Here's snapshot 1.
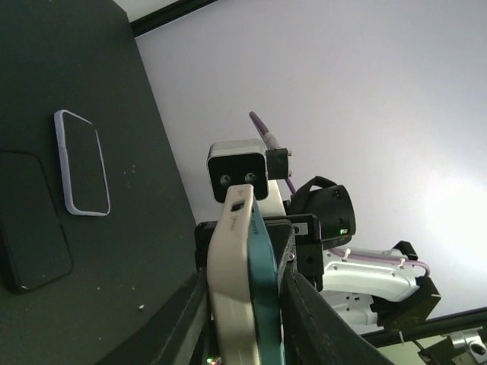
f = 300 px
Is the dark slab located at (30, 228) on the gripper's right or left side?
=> left
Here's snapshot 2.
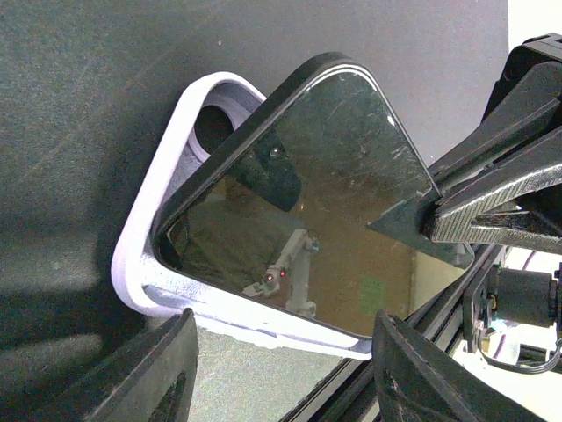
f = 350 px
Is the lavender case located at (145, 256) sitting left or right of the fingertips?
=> left
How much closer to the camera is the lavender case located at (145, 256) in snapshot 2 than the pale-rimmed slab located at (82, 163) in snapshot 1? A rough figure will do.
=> 33 cm
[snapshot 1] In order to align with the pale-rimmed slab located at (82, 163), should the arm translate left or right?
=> left
